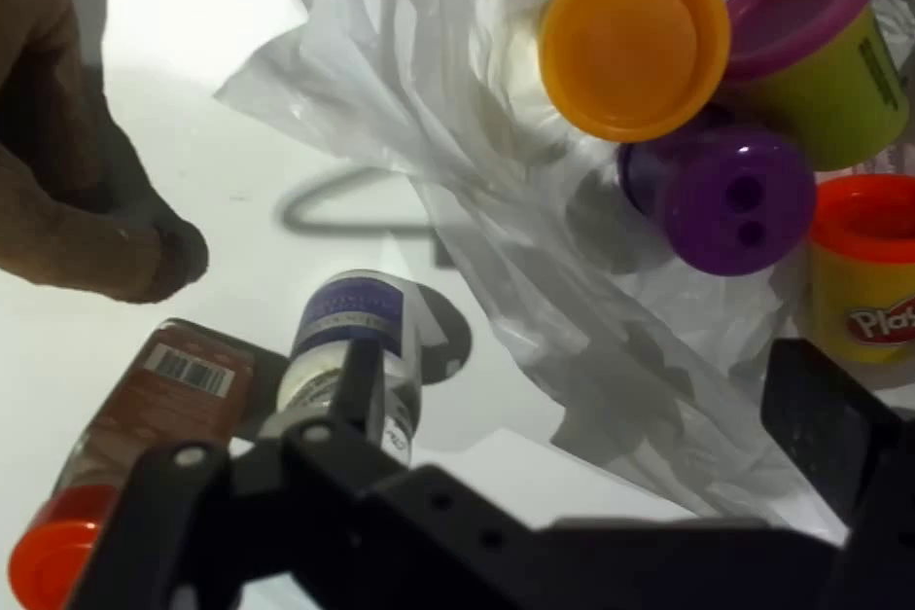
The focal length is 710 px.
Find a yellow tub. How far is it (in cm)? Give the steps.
Location: (878, 276)
Endpoints: (893, 175), (893, 363)
Apparent size = 363 - 175 = 188 px
Physical size ≈ 6.7 cm
Depth = focal length × physical size / apparent size = 710 × 6.7 / 188 = 25.3 cm
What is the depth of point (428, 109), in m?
0.18
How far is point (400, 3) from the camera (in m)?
0.17
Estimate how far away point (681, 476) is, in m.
0.23
